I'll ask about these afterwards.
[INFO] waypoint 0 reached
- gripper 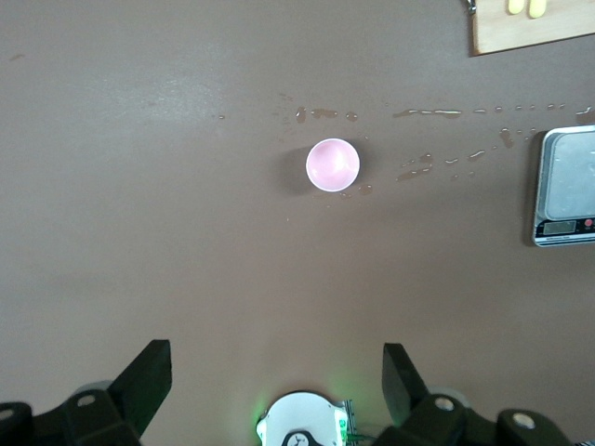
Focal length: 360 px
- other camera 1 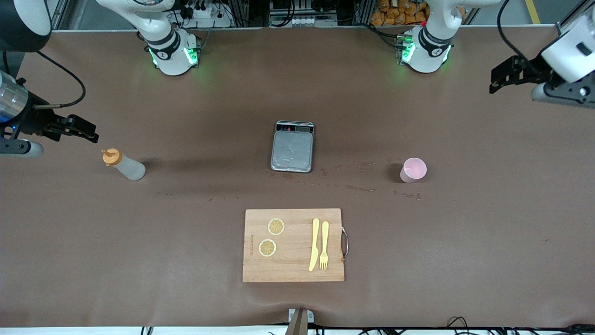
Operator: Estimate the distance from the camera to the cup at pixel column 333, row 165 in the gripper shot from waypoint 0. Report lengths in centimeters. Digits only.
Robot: 58.3
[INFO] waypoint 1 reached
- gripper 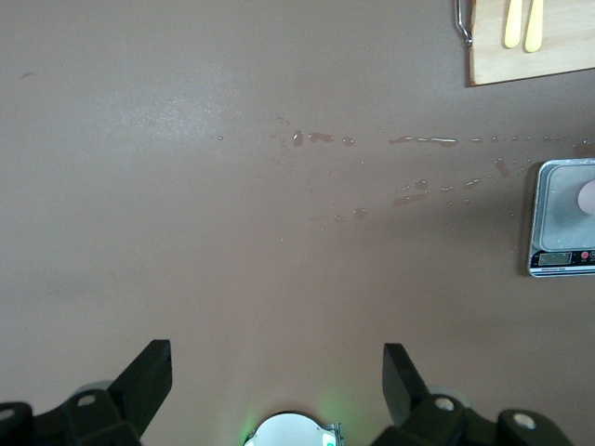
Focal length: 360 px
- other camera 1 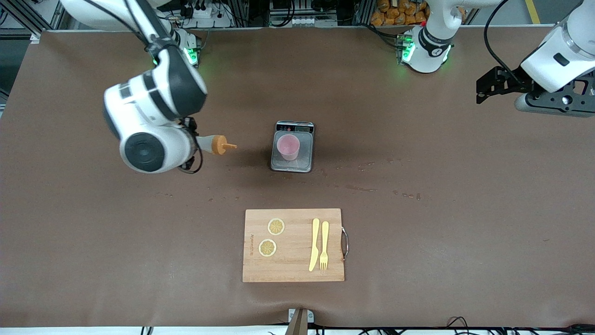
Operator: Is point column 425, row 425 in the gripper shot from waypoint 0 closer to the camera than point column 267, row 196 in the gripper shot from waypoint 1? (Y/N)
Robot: Y
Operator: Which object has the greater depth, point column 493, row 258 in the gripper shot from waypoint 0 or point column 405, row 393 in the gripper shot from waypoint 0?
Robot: point column 493, row 258 in the gripper shot from waypoint 0
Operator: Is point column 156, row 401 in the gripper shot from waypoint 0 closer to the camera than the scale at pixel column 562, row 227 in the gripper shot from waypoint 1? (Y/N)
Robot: Y
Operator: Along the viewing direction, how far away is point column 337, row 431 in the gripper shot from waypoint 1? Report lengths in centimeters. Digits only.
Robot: 73.8
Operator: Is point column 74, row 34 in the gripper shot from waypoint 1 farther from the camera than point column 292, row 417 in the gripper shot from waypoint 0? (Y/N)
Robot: N
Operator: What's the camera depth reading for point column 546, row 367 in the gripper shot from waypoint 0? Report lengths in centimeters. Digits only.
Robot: 73.4
